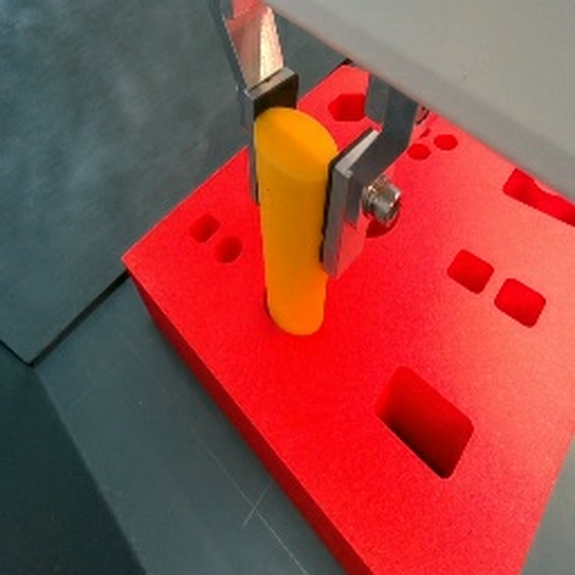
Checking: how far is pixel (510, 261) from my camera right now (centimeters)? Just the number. 18.5
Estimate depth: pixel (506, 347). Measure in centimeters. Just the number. 16.1
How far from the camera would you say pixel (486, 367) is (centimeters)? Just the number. 15.8
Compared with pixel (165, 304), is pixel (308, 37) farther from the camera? Yes
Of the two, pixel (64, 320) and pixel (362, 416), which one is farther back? pixel (64, 320)
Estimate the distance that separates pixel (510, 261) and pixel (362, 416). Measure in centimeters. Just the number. 10.6
